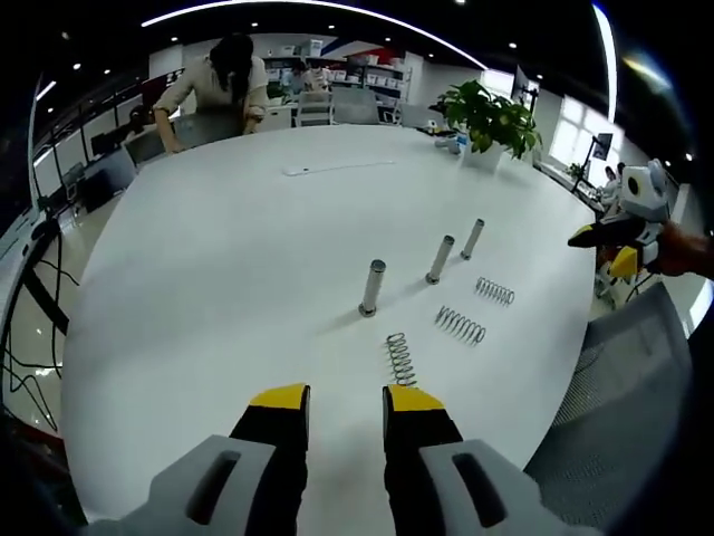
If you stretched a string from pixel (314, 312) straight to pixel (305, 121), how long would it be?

Around 303.9 centimetres

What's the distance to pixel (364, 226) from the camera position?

Around 32.5 centimetres

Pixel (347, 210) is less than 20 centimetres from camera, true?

No

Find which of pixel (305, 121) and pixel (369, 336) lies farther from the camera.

Pixel (305, 121)

